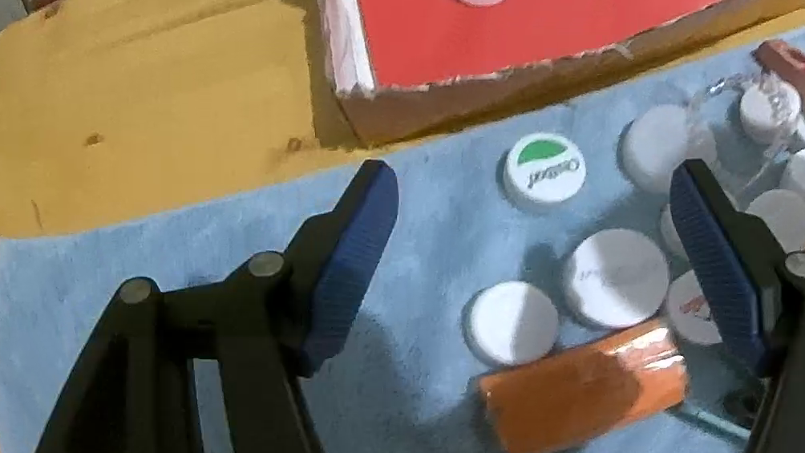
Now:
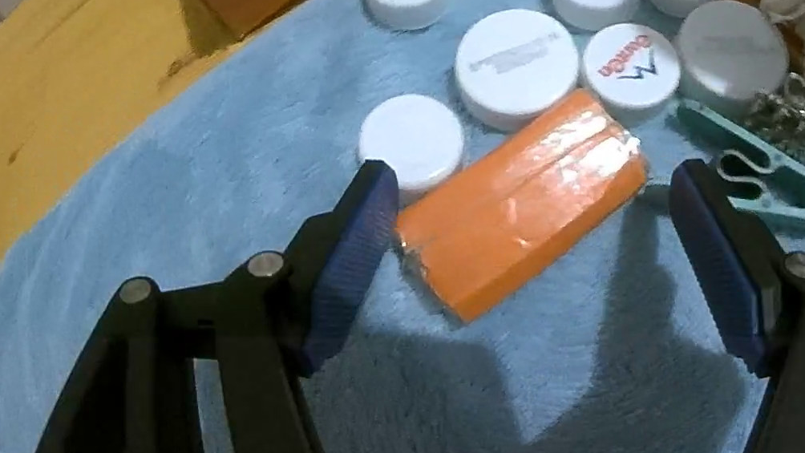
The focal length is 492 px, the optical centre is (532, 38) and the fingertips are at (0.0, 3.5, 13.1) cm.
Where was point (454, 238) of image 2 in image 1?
[527, 405]
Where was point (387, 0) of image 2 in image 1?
[525, 189]
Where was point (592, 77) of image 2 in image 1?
[673, 310]
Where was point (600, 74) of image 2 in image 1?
[681, 310]
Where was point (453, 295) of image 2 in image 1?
[512, 447]
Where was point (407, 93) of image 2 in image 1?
[520, 279]
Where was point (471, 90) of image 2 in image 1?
[575, 293]
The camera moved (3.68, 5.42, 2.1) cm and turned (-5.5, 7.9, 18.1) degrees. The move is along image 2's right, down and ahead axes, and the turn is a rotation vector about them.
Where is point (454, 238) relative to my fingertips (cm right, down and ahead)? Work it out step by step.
Same point in image 1: (527, 405)
Lens distortion: too large to triangulate
Depth ≈ 11.9 cm
Right of the camera ≈ -2.0 cm
Down from the camera ≈ 5.2 cm
From the fingertips = (right, down, depth) - fingertips = (-2.0, 5.2, 11.9) - (0.0, 3.5, 13.1) = (-2.0, 1.7, -1.2) cm
Would closing now pinch that exact spot? maybe
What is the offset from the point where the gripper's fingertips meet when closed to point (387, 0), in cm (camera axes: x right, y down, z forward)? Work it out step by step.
Same point in image 1: (525, 189)
Lens distortion: small
Without the rotation = (525, 189) rotated by (5.5, -7.9, -18.1) degrees = (498, 145)
Shift in y = 145 - 0 = 145 px
Pixels from centre = 145 - 38 = 107 px
Depth = (focal length × move down - pixels from centre × move ahead) / shift = (492 × 5.42 - 107 × 2.1) / 145 = (2666.64 - 224.7) / 145 = 2441.94 / 145 = 16.8 cm
Right of the camera = (x - centre x) × depth / focal length = (387 - 532) × 16.8 / 492 = -5.0 cm
Down from the camera = (y - centre y) × depth / focal length = (0 - 38) × 16.8 / 492 = -1.3 cm
From the fingertips = (right, down, depth) - fingertips = (-5.0, -1.3, 16.8) - (0.0, 3.5, 13.1) = (-5.0, -4.8, 3.7) cm
Would closing now pinch that exact spot? no
